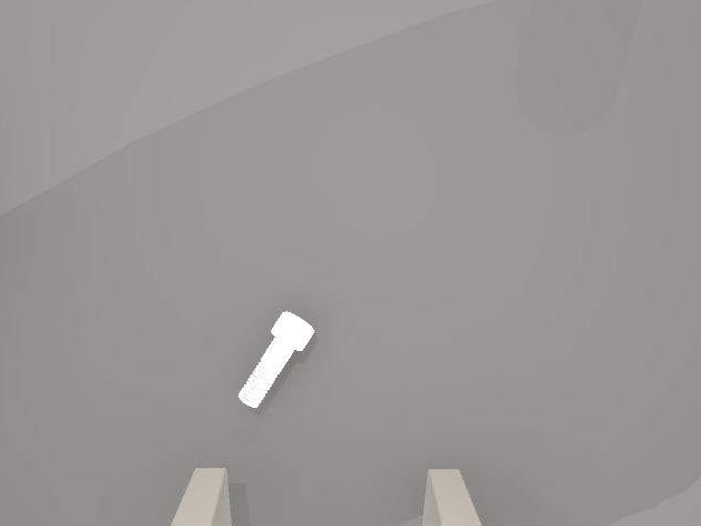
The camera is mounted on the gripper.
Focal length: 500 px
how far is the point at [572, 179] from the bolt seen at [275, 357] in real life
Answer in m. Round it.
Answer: About 0.09 m apart.
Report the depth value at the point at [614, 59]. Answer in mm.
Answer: Approximately 127 mm.
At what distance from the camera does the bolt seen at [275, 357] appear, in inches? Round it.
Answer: About 5 in from the camera.
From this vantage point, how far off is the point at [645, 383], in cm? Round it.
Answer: About 12 cm.
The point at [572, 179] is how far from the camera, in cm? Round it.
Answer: The depth is 13 cm.
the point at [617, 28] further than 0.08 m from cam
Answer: Yes.
